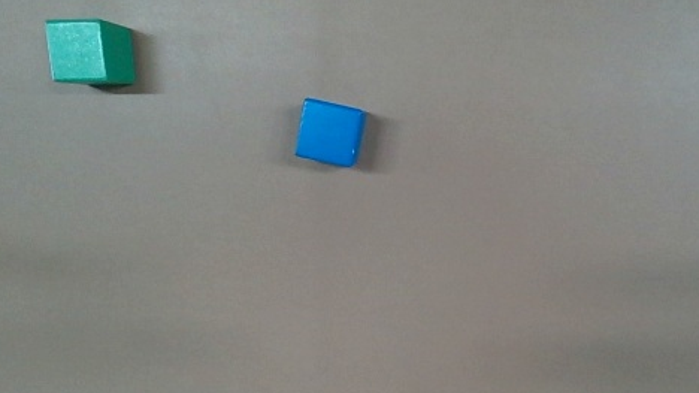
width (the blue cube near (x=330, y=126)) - 5.3 centimeters.
